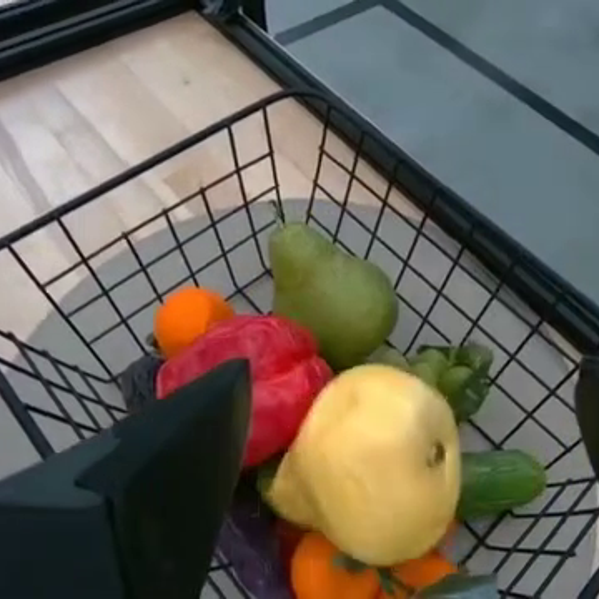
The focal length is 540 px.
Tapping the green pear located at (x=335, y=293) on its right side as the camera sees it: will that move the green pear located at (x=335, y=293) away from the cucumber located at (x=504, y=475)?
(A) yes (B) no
(A) yes

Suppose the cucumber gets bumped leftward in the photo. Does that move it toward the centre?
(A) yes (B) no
(A) yes

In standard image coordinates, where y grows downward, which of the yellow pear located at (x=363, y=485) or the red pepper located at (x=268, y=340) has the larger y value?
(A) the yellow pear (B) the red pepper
(A) the yellow pear

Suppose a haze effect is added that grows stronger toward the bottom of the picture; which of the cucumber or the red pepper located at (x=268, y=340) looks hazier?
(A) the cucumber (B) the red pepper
(A) the cucumber

